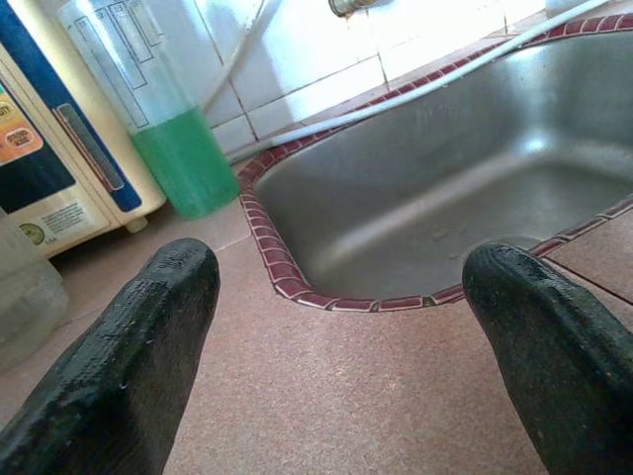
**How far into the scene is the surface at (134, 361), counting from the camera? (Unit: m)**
0.062 m

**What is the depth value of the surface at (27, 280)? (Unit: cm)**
25.9 cm

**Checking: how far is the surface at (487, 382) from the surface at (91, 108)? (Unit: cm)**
32.0 cm

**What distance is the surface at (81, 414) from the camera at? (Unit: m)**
0.054 m

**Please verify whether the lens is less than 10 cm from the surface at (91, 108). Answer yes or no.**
no

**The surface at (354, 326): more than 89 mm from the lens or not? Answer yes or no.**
yes

